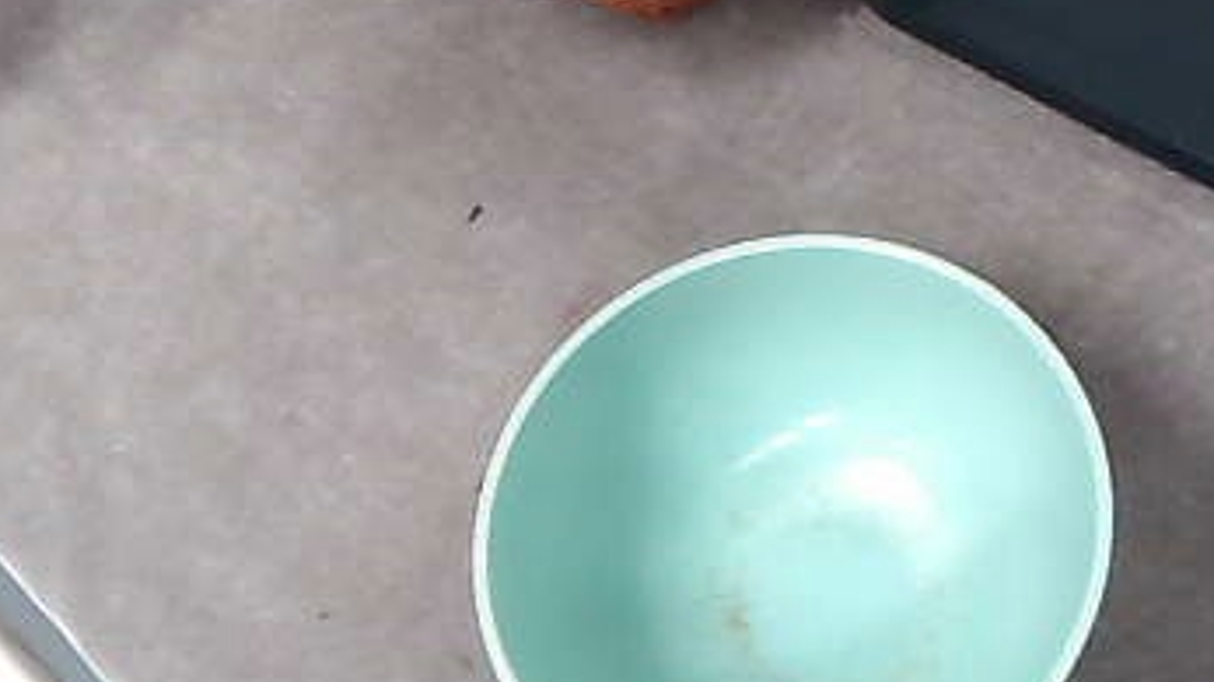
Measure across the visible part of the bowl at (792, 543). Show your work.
Real size ~ 12.0 cm
Edges: (477, 536), (1110, 536)
Size in pixels = 1110 - 477 = 633 px
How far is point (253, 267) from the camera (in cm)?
42.8
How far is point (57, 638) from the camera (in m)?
0.411
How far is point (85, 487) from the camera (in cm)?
42.1
